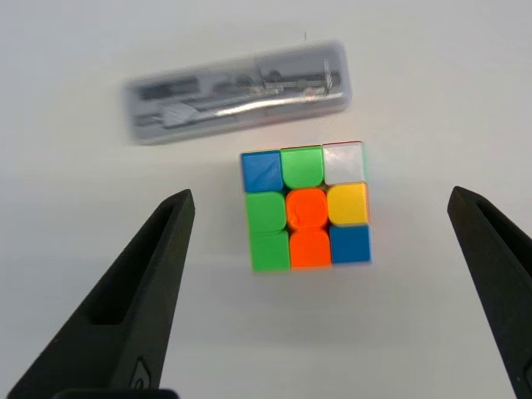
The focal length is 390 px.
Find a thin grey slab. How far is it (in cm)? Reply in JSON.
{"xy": [238, 93], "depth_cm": 21.6}
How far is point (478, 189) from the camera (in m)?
0.229
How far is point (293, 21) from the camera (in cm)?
22.4
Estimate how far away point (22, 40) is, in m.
0.231
